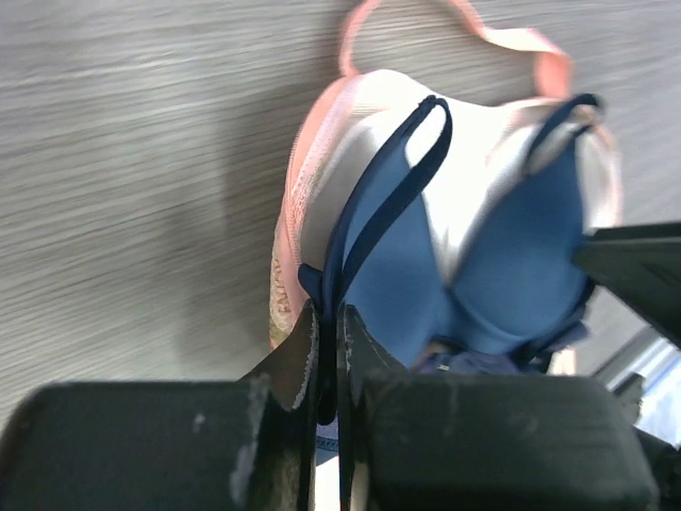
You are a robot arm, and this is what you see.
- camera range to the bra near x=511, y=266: 24.1 centimetres
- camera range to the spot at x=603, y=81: 33.2 centimetres
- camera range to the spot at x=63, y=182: 15.1 centimetres
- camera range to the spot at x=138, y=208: 16.7 centimetres
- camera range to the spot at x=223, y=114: 17.8 centimetres
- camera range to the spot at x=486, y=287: 23.9 centimetres
